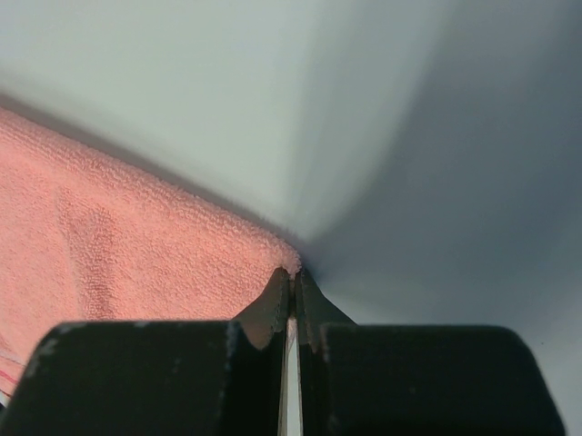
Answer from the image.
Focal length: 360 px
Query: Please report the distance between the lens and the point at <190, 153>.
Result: The camera sees the point at <190, 153> at a depth of 171mm.
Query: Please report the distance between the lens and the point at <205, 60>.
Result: The camera sees the point at <205, 60> at a depth of 147mm.
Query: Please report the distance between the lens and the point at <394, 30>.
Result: The camera sees the point at <394, 30> at a depth of 112mm.
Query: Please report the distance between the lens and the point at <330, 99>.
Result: The camera sees the point at <330, 99> at a depth of 130mm.
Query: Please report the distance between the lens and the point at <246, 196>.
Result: The camera sees the point at <246, 196> at a depth of 165mm.
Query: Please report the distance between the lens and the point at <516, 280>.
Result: The camera sees the point at <516, 280> at a depth of 124mm.
